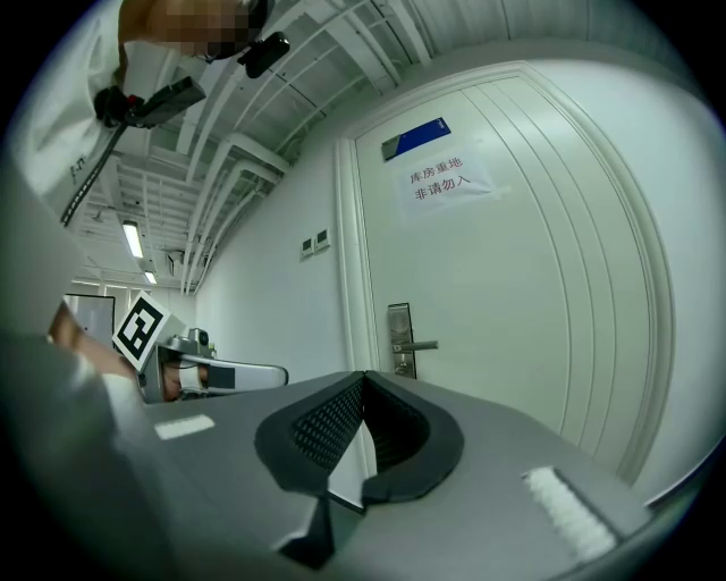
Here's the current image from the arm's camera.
[INFO] less depth (the point at (x=483, y=319) vs the point at (x=336, y=281)): the point at (x=483, y=319)
[INFO] the point at (x=233, y=225) camera depth: 1.631 m
[INFO] the point at (x=497, y=272) z distance from camera: 0.381 m
[INFO] the point at (x=338, y=260) distance from lens: 0.687 m
[INFO] distance from camera to the point at (x=425, y=142): 0.514 m
